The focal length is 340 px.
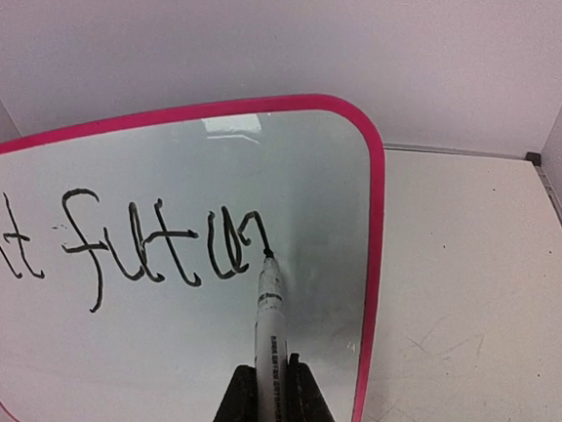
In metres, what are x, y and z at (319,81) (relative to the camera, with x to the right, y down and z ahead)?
(0.059, -0.195, 0.481)

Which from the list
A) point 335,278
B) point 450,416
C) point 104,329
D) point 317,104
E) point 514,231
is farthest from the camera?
point 514,231

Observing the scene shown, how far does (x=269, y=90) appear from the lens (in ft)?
1.672

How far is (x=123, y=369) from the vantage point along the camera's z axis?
17.1 cm

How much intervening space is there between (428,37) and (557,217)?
1.055ft

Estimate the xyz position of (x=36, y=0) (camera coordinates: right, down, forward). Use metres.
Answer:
(-0.436, -0.380, 0.409)

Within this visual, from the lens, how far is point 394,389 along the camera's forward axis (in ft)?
0.901

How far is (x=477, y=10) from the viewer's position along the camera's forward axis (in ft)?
1.110

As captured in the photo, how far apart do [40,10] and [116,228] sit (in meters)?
0.595

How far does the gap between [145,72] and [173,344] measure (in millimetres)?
504

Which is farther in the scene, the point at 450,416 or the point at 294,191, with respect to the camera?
the point at 450,416

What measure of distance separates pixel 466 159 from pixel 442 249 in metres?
0.191

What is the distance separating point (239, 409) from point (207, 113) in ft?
0.317

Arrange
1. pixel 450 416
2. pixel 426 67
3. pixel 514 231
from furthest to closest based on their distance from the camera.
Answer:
pixel 426 67 > pixel 514 231 > pixel 450 416

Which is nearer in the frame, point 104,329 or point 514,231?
point 104,329

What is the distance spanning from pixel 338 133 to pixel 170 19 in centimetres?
45.4

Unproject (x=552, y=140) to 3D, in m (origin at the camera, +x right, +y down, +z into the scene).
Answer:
(0.460, -0.118, 0.433)

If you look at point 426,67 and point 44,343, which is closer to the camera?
point 44,343

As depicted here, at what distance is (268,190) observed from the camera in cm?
12.7

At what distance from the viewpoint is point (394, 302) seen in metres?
0.336

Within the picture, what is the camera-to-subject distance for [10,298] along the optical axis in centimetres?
16.0

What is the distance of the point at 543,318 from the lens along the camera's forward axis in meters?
0.290

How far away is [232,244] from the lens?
0.136 metres
